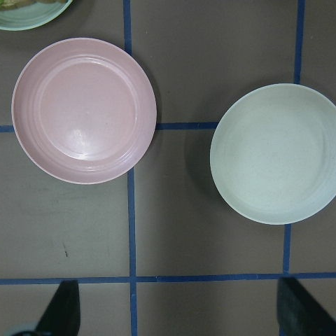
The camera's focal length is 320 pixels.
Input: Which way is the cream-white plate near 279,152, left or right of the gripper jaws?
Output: Right
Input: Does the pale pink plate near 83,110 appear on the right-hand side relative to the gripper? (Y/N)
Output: N
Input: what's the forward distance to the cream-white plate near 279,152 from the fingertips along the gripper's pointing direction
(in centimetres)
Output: 32.9 centimetres
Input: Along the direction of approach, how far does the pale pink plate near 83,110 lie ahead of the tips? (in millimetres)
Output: 325 millimetres
